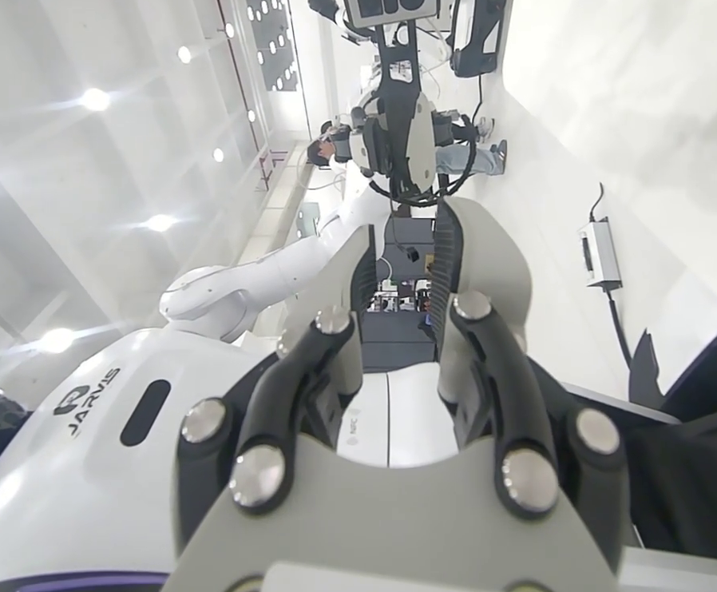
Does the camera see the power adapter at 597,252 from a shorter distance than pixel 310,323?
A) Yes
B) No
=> B
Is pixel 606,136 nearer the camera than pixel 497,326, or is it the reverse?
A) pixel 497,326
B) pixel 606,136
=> A
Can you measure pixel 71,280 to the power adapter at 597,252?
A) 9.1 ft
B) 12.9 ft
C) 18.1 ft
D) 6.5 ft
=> C
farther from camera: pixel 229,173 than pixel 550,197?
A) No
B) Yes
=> B
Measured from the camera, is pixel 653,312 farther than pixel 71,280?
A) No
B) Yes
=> A
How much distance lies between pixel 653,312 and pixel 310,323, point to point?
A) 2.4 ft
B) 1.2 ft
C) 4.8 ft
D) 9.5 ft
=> C
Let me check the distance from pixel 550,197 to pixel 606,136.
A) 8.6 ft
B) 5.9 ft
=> B
